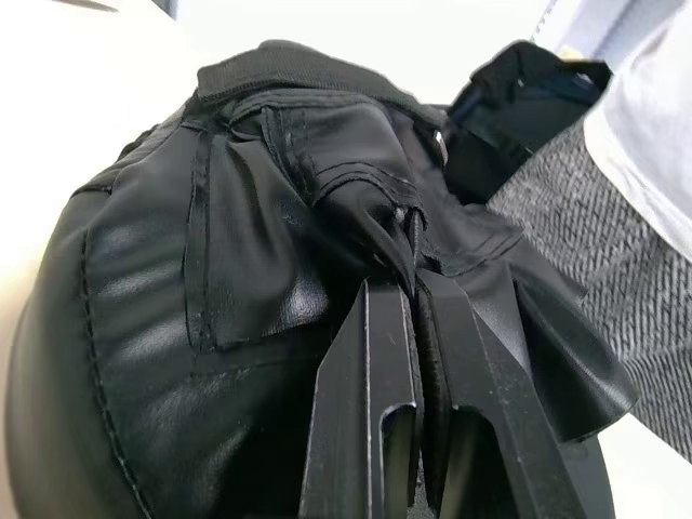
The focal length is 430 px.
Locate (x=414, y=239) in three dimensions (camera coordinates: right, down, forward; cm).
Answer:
(1.8, -0.5, 10.1)

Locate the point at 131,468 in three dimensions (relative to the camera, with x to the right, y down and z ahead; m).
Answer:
(-0.036, 0.036, 0.072)

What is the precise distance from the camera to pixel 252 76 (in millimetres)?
135

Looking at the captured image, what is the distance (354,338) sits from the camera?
0.232ft

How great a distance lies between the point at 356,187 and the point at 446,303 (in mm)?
39

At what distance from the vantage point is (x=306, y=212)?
0.347 feet

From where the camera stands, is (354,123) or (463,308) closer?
(463,308)

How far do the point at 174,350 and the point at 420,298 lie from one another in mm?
50

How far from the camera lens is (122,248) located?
0.316 ft

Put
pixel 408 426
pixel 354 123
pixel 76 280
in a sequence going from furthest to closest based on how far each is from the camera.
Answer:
1. pixel 354 123
2. pixel 76 280
3. pixel 408 426

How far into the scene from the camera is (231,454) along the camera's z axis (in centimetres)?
7.7

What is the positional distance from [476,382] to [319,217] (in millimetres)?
56

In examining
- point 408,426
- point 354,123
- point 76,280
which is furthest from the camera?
point 354,123

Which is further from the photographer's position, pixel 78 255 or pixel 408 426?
pixel 78 255

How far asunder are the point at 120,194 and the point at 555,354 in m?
0.121

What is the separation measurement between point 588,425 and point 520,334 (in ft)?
0.092

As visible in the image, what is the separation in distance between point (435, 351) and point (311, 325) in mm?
33

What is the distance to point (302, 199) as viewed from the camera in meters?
0.109

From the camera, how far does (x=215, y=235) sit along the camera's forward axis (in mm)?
104

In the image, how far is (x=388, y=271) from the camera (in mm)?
92

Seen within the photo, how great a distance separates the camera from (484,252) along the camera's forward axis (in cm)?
12.4

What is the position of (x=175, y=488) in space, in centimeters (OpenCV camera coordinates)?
(-2.8, 3.9, 7.3)

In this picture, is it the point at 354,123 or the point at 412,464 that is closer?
the point at 412,464
